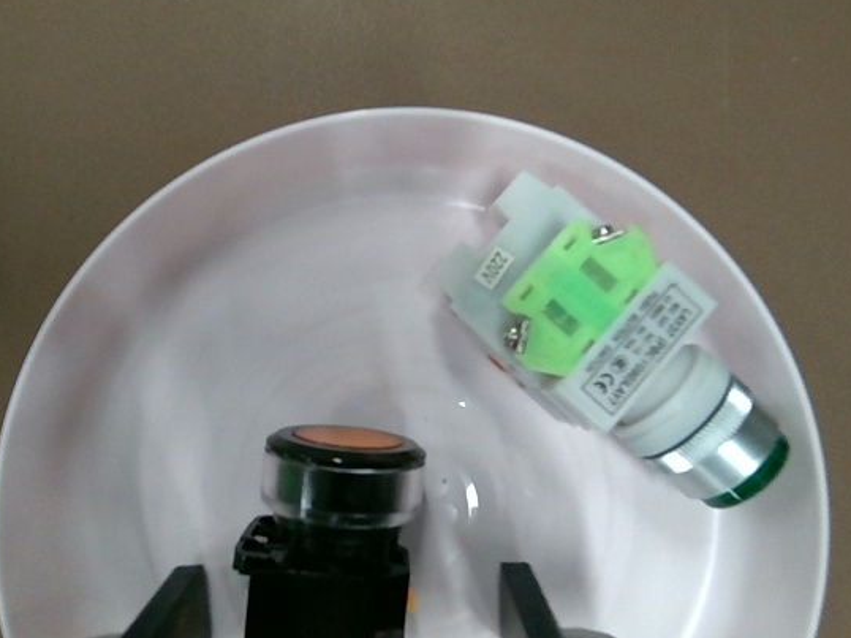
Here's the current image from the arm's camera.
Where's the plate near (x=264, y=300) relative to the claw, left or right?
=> left
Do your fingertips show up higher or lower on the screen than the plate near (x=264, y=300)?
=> lower
